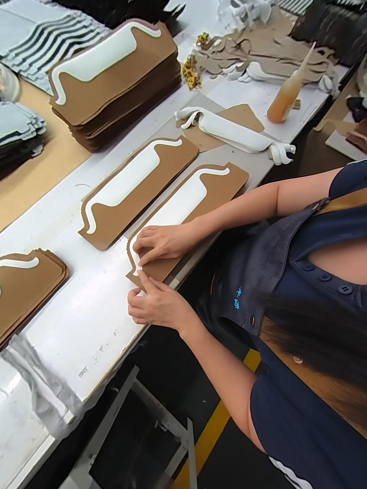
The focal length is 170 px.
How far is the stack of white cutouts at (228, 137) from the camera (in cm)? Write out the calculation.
Opposite edges: (174, 113), (292, 159)
Actual span ≈ 40.4 cm
Span in pixels = √((292 − 174)² + (159 − 113)²) = 127 px
Depth = focal length × actual span ÷ span in pixels = 170 × 40.4 ÷ 127 = 54.1 cm
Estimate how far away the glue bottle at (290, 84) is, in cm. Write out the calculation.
Opposite edges: (315, 42), (271, 122)
Actual span ≈ 27.4 cm
Span in pixels = √((315 − 271)² + (122 − 42)²) = 91 px
Depth = focal length × actual span ÷ span in pixels = 170 × 27.4 ÷ 91 = 51.2 cm
